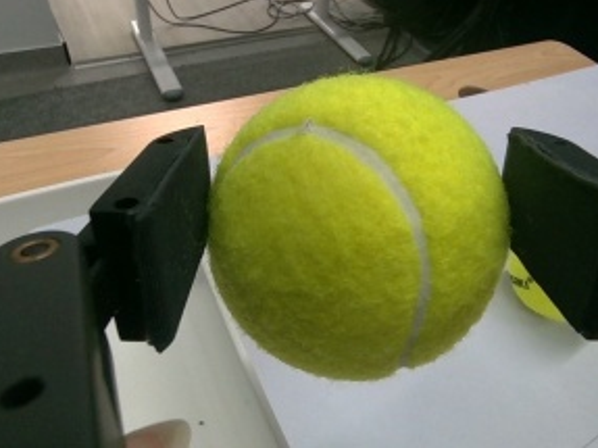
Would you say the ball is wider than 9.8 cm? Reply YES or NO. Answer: NO
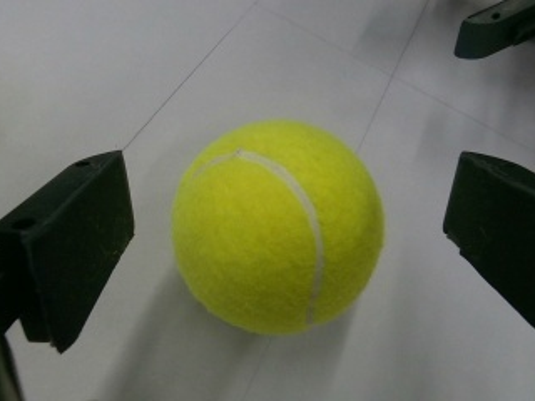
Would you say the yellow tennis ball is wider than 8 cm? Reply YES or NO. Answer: NO
